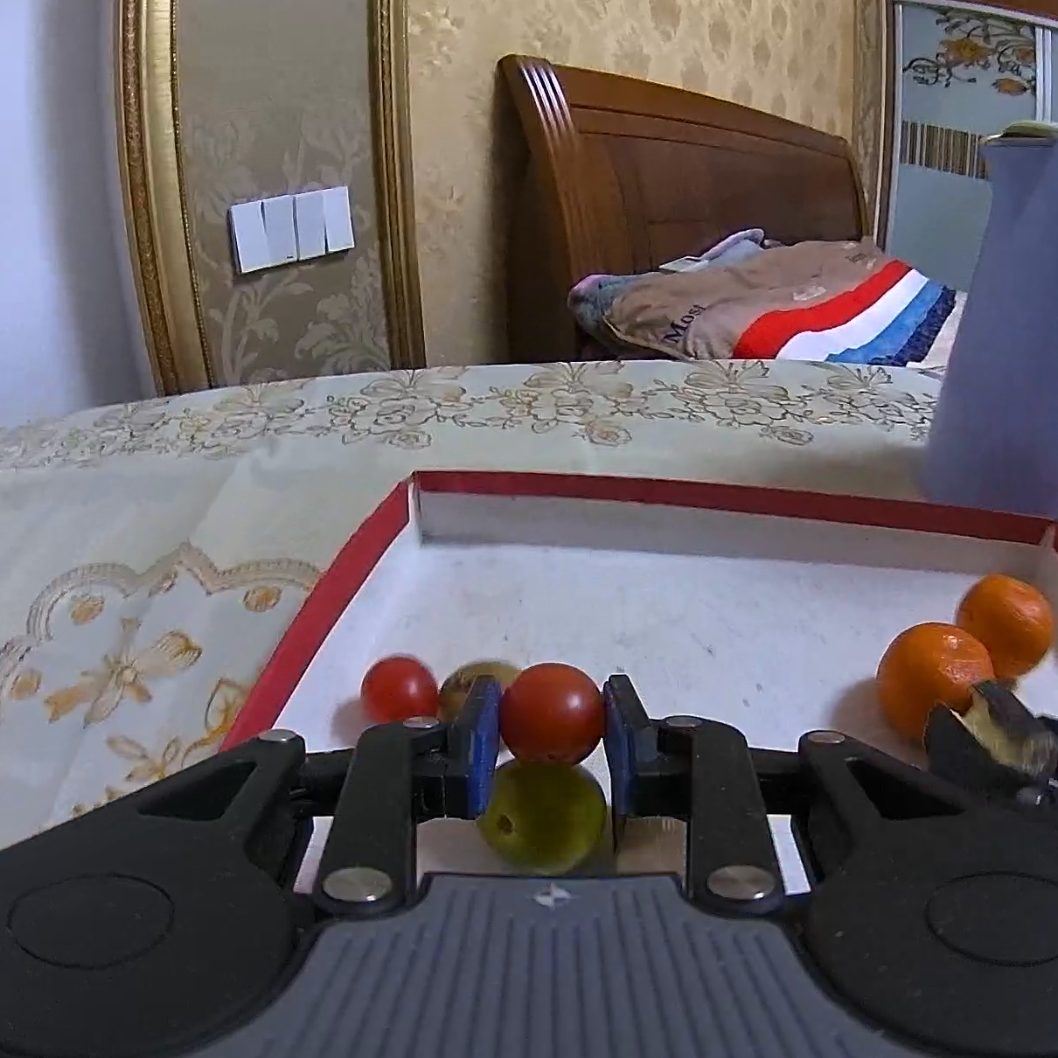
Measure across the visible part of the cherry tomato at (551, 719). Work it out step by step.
Actual size: about 2.2 cm
Opposite edges: (549, 762), (555, 662)
Apparent size = sqrt((555 - 549)^2 + (762 - 662)^2) = 100 px
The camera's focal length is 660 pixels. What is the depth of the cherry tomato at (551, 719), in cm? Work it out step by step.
Depth = focal length * actual size / apparent size = 660 * 2.2 / 100 = 14.5 cm
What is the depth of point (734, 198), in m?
1.426
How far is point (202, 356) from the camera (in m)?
0.713
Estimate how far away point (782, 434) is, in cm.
41.2
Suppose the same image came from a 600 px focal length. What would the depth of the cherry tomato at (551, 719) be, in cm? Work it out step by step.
Depth = focal length * actual size / apparent size = 600 * 2.2 / 100 = 13.2 cm
